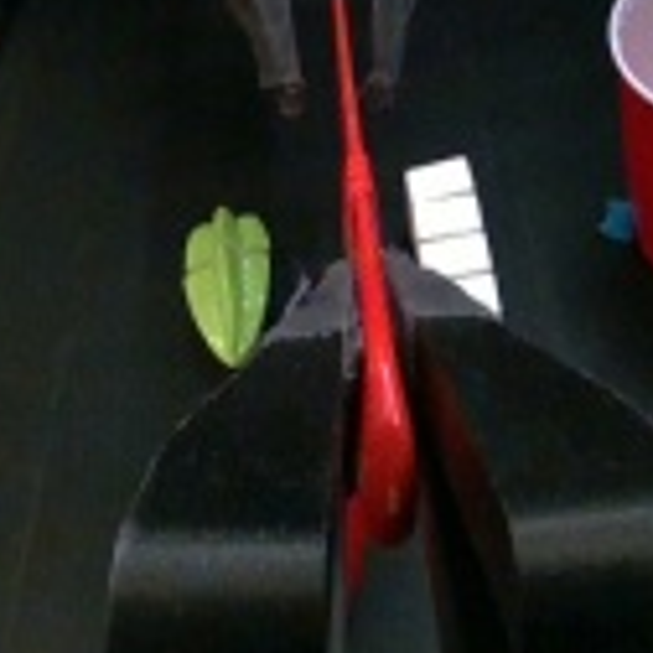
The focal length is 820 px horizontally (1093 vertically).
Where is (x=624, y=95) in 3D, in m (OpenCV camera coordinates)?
(0.149, -0.086, 0.397)

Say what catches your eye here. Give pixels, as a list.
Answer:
- blade (360, 199)

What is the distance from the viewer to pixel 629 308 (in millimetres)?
450

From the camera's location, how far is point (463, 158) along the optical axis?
52.6 centimetres

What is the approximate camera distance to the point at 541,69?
55.7cm

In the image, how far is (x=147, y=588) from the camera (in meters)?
0.074

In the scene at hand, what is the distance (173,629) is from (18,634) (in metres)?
0.379

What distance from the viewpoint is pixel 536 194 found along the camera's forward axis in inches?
19.75

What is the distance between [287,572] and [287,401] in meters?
0.024

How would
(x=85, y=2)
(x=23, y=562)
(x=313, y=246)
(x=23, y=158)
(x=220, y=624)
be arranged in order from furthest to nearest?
(x=85, y=2)
(x=23, y=158)
(x=313, y=246)
(x=23, y=562)
(x=220, y=624)

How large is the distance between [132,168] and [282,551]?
0.522m

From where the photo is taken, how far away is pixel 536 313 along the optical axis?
0.459 metres

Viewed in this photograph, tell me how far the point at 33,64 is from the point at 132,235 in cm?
19.5

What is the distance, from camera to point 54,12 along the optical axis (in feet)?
2.250

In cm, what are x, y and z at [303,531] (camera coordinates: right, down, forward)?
(-0.2, 1.4, 7.8)

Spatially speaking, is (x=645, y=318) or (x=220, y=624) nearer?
(x=220, y=624)

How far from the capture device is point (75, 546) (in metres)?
0.433

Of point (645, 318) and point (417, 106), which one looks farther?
point (417, 106)
